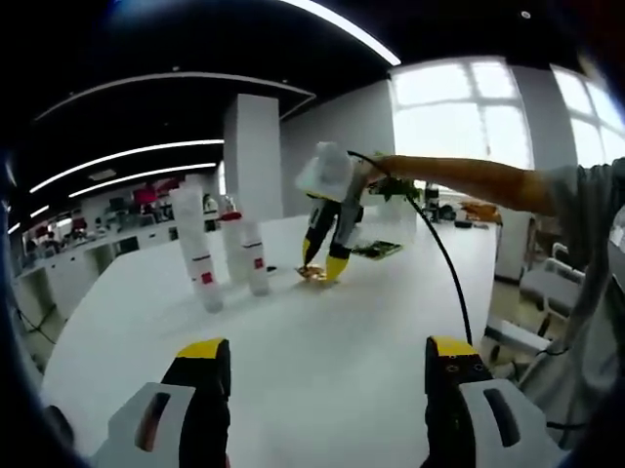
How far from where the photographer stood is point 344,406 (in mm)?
125

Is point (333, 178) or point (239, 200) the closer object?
point (333, 178)

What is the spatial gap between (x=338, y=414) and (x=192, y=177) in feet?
18.905

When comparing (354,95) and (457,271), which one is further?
(354,95)

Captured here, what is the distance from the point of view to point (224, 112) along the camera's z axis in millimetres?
2639

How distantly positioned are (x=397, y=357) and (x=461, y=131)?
2.568 metres

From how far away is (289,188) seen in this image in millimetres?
3984

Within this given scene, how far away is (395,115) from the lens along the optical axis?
2.209 metres

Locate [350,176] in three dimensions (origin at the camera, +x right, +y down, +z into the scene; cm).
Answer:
(3.5, -8.9, 25.4)

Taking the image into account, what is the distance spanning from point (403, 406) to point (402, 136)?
9.196 ft

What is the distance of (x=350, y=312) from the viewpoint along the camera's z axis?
0.853 feet

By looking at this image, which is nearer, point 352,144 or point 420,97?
point 420,97

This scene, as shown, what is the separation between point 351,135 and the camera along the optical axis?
107.62 inches

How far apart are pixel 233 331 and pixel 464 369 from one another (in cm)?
23.9

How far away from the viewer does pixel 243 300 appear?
29.9cm

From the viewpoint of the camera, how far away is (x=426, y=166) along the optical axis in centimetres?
28.7

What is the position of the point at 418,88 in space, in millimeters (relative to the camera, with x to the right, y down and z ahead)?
(1219, -2016, 1845)

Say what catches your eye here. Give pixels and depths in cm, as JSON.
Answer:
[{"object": "table", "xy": [322, 341], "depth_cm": 20.6}]
